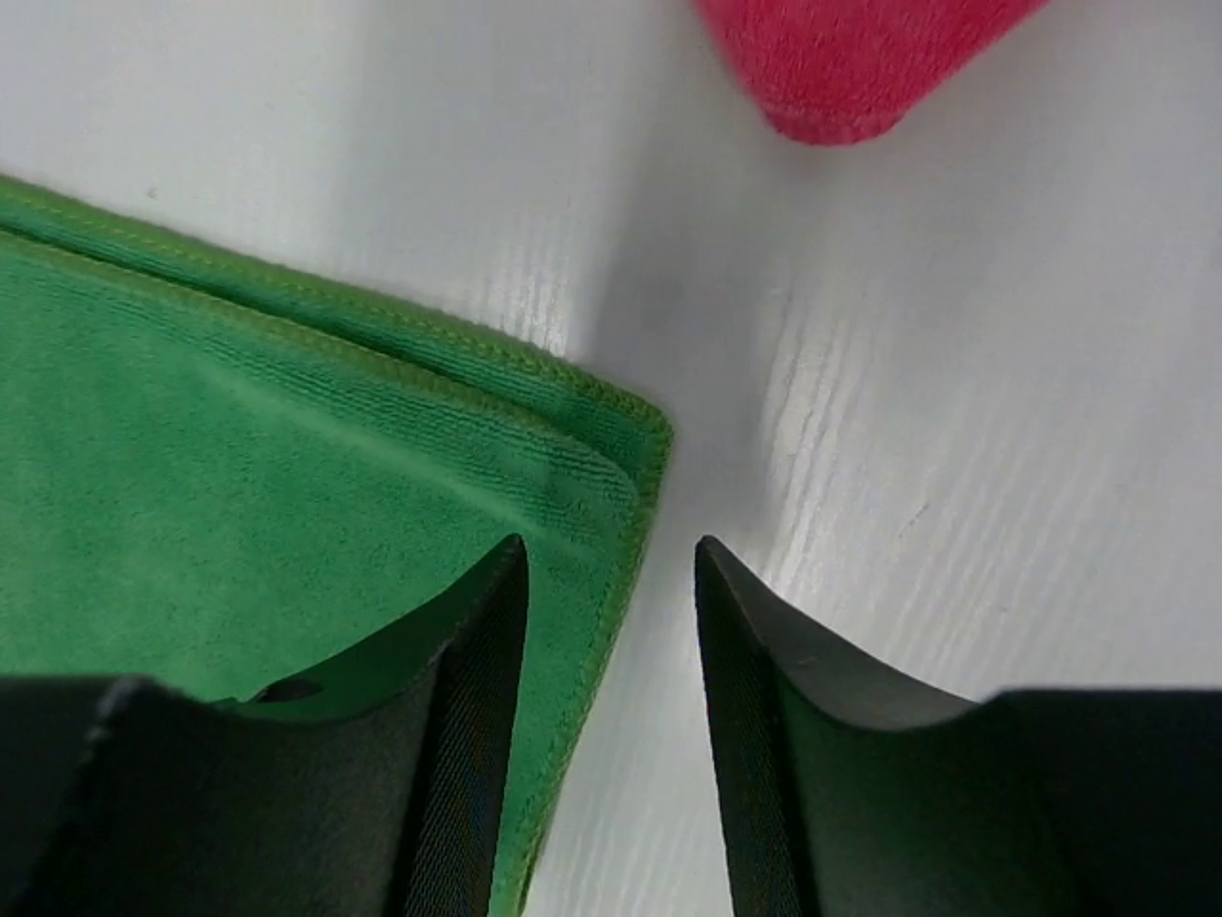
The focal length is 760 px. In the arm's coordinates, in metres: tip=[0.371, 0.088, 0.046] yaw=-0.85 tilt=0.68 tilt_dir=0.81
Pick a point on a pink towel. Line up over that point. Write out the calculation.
Pink towel: pixel (860, 58)
Spot straight below the gripper: (609, 511)
Offset right in the picture ≈ 0.049 m
Offset up in the picture ≈ 0.090 m
Picture right, in the arm's axes = (cos(yaw), sin(yaw)) = (cos(-0.85), sin(-0.85)) = (0.660, -0.751)
Picture up, in the arm's axes = (-sin(yaw), cos(yaw)) = (0.751, 0.660)
Move = offset right × picture right + offset up × picture up = 0.049 × (0.660, -0.751) + 0.090 × (0.751, 0.660) = (0.100, 0.023) m
Target = tip + move = (0.371, 0.088) + (0.100, 0.023) = (0.471, 0.111) m
Distance to move = √(0.100² + 0.023²) = 0.103 m
Lined up to begin with (within 0.02 m)? 0.103 ≥ 0.02, so no
